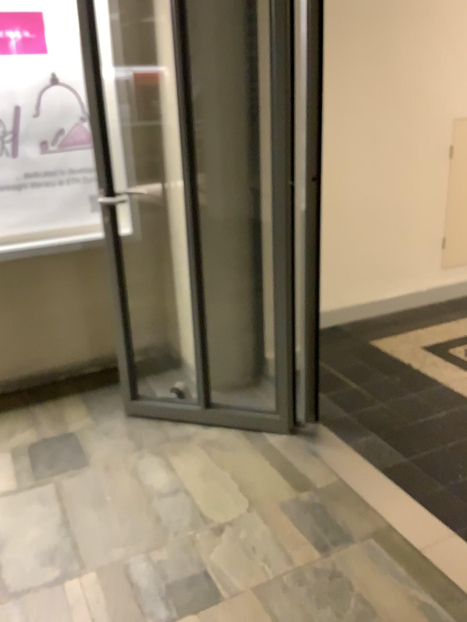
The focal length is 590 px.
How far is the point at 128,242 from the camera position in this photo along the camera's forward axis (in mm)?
3139

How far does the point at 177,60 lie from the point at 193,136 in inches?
13.2

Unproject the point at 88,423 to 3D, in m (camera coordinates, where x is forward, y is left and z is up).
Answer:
(2.78, 0.69, -0.53)

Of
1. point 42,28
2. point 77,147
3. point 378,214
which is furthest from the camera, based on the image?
point 378,214

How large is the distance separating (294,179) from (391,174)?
1.65m

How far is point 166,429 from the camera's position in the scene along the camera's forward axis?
8.87 ft

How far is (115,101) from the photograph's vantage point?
239 centimetres

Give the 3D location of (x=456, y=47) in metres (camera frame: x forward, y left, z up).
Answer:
(3.60, -1.38, 1.63)

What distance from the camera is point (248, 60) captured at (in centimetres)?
234

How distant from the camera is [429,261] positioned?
13.2 feet

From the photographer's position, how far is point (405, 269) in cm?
397

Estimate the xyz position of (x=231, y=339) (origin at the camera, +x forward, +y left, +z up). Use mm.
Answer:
(2873, 8, -140)

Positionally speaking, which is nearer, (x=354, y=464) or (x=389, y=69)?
(x=354, y=464)

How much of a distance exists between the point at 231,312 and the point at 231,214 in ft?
1.55

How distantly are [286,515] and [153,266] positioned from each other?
1652mm

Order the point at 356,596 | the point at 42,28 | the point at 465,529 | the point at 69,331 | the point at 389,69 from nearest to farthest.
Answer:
the point at 356,596
the point at 465,529
the point at 42,28
the point at 69,331
the point at 389,69

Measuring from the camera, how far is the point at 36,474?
2.42 meters

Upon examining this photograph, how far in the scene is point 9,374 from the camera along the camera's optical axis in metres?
3.11

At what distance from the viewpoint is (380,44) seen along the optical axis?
335 cm

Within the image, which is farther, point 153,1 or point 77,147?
point 77,147

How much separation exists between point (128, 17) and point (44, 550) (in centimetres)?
233

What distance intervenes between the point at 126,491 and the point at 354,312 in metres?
2.11

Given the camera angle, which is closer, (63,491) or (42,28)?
(63,491)
